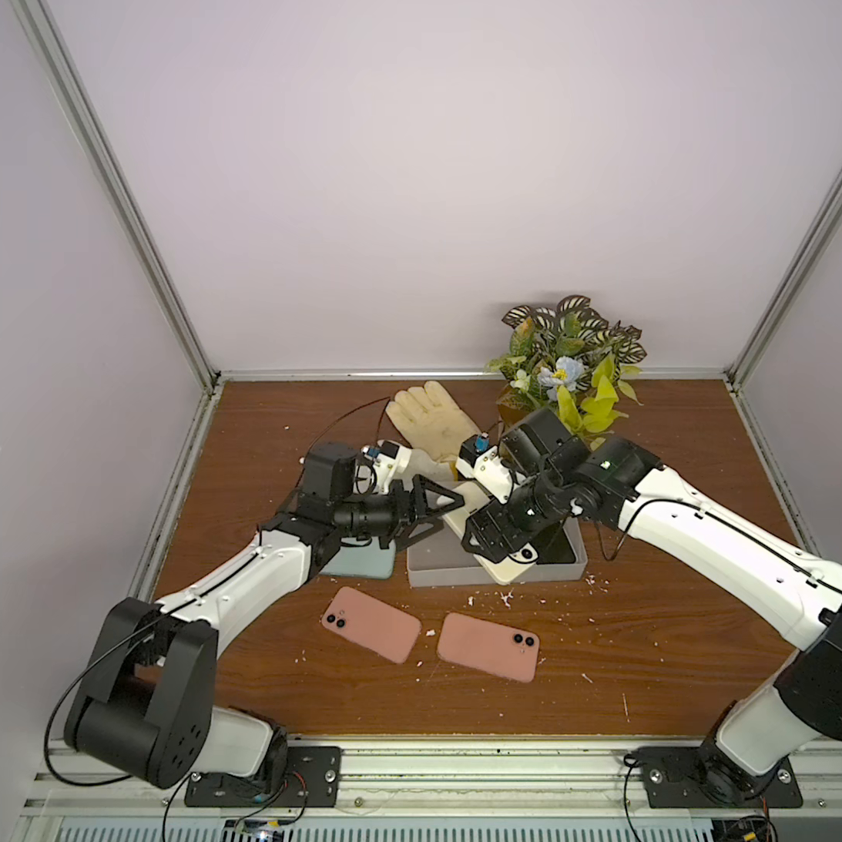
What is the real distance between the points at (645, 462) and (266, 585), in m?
0.396
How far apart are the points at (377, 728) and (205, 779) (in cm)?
23.6
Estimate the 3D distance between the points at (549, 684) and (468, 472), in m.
0.367
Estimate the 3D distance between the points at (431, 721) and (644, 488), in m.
0.502
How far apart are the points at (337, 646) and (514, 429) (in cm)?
48.8
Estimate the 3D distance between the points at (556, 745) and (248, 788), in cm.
41.1
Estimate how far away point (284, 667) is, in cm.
85.3
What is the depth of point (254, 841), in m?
0.739
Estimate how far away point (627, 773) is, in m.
0.743
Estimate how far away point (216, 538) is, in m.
0.996
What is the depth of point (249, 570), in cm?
55.5
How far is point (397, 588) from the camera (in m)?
0.929
